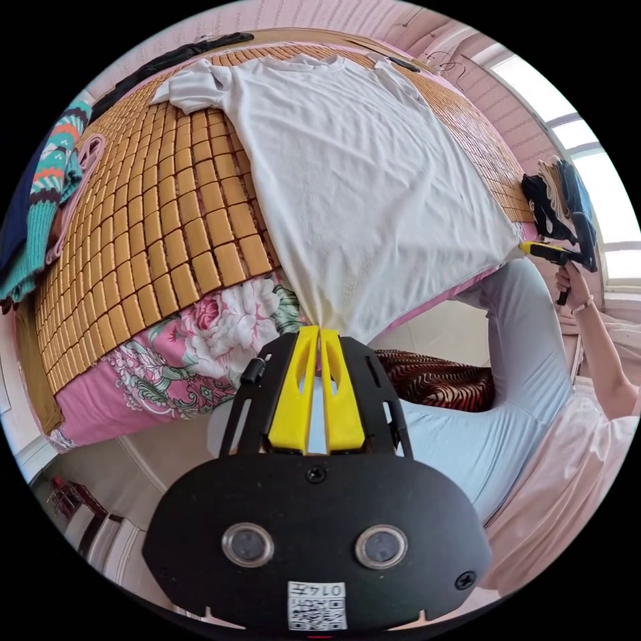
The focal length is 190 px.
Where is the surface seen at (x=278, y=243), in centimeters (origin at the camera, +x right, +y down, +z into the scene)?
(-4.2, -7.8, 16.3)

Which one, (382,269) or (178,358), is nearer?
(178,358)

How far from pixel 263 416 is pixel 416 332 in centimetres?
91.4

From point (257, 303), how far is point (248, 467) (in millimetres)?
145

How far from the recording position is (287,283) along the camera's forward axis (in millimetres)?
176

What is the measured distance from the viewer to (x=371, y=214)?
0.187m

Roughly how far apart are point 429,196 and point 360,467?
0.317 meters

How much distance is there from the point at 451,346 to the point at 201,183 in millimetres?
1213

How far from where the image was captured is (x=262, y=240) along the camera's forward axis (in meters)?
0.165

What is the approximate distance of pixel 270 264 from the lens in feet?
0.545

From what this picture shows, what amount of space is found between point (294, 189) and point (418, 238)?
16.0cm

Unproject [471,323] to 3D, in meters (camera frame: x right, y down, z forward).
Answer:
(0.948, -0.022, 0.989)

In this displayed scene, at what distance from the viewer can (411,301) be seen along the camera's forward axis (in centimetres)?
21.8

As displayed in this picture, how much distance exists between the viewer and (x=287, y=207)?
166 millimetres

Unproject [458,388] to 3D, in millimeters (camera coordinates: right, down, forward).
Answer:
(265, 120, 301)

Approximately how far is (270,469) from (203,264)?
6.86 inches

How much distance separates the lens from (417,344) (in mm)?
849

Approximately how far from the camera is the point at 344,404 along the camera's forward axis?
0.242ft

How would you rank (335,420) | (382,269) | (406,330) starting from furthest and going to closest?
(406,330)
(382,269)
(335,420)

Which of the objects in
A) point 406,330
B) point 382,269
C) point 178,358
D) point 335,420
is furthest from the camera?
point 406,330

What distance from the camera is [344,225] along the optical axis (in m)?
0.181

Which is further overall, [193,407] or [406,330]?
[406,330]

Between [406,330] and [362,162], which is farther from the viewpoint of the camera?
[406,330]
